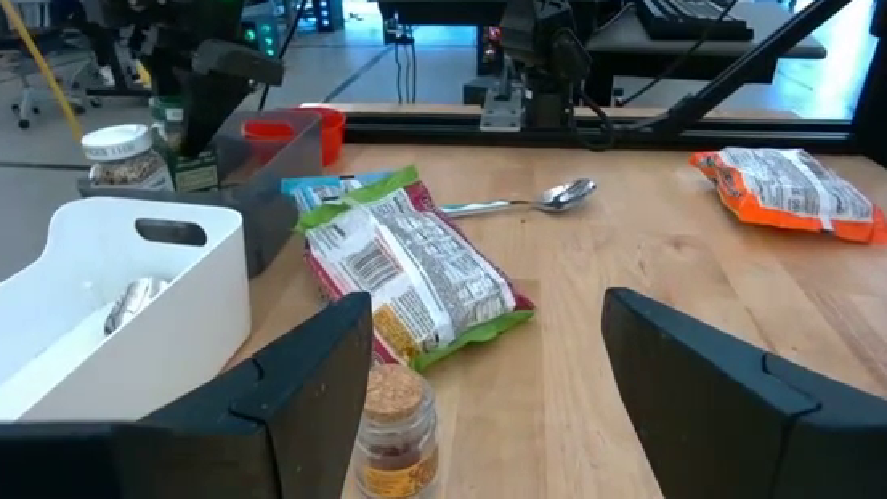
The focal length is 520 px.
Seen from the gripper's frame, the fingertips reach the small spice jar at pixel [396, 422] by moving 0.027 m left, 0.100 m down and 0.077 m forward.
